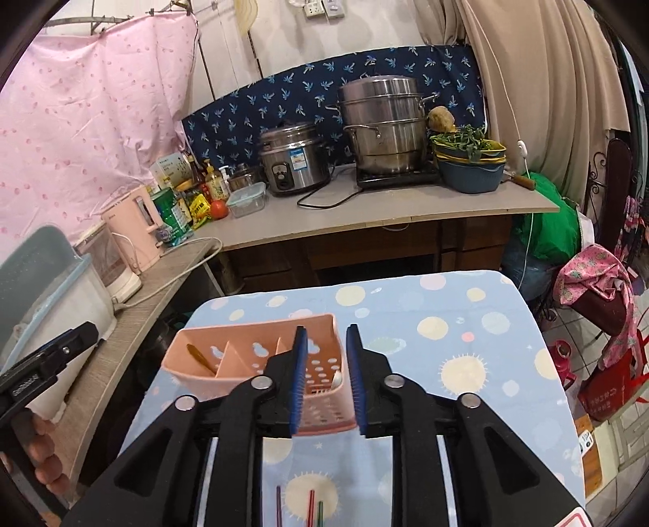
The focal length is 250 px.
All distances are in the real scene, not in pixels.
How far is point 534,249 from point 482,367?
0.70 meters

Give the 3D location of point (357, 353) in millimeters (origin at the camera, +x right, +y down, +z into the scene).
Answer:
(13, 33, 97)

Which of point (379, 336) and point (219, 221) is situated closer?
point (379, 336)

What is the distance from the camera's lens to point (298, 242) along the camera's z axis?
0.81 m

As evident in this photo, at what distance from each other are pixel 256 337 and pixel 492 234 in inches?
31.34

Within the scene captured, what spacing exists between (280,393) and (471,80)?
121.6cm

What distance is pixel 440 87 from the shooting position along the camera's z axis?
77.1 centimetres

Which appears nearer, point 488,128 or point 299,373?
point 299,373

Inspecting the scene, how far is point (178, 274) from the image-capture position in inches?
22.10

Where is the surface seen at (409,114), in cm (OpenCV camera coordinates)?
(25.5, -48.1, 62.5)

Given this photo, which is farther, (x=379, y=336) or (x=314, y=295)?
(x=314, y=295)

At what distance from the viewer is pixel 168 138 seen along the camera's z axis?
3.039 ft

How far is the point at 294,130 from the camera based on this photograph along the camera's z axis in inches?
30.95

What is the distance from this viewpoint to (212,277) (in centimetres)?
75.9

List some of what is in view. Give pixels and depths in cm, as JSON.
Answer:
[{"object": "white spoon", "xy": [337, 379], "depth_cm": 20.9}, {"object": "gold spoon", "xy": [200, 358], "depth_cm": 26.5}]

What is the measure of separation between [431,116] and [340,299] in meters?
0.74

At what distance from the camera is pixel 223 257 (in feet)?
2.74

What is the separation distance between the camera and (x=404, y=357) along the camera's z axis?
32.1 centimetres
